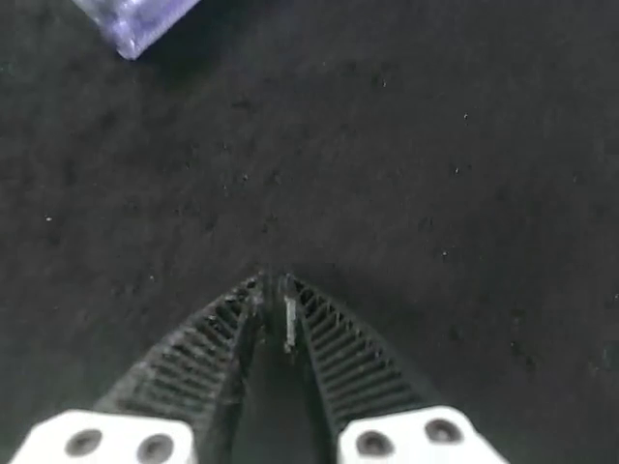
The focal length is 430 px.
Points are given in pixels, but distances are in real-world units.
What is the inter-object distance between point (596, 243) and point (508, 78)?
0.074 meters

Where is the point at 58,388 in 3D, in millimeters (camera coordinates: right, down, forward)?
(-78, 47, 132)

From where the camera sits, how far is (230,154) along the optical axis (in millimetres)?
150

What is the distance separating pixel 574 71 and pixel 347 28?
0.097m

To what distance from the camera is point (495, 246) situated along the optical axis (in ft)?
0.539

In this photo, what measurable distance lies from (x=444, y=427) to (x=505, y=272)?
0.322ft

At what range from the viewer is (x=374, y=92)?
163mm

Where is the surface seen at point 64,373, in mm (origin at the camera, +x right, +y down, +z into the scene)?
(-77, 43, 133)

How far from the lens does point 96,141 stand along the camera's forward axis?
14.2 cm

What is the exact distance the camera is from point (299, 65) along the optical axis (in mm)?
159

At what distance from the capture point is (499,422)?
156 millimetres

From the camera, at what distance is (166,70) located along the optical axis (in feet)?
0.489

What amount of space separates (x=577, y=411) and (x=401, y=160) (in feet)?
0.373

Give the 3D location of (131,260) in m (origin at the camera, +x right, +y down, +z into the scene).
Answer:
(-0.060, 0.009, 0.140)

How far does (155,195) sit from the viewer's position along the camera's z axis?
144mm

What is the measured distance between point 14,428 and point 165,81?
0.387 feet

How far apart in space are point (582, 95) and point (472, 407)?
0.133 m

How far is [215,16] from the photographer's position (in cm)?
15.4
